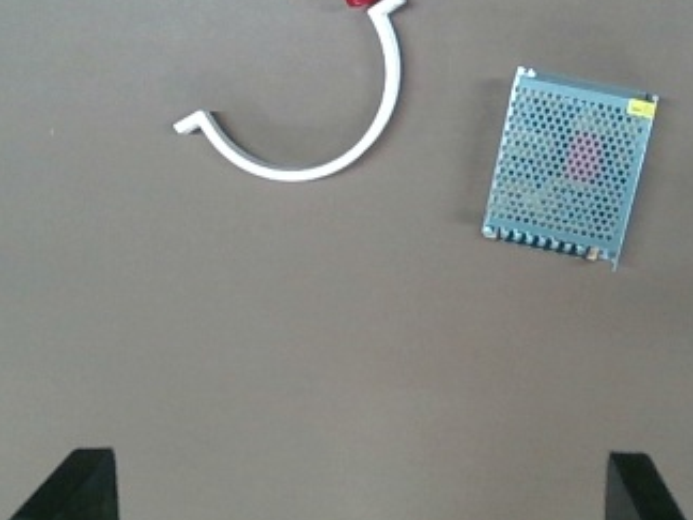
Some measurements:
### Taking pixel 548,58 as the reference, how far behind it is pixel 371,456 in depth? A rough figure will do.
10 cm

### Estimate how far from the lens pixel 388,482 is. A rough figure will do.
70 cm

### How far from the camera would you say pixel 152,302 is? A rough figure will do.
70 cm

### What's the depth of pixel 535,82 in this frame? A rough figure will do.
56 cm

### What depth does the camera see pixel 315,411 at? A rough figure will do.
70 cm

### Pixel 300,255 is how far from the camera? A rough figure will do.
67 cm

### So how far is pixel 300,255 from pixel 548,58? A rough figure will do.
25 cm

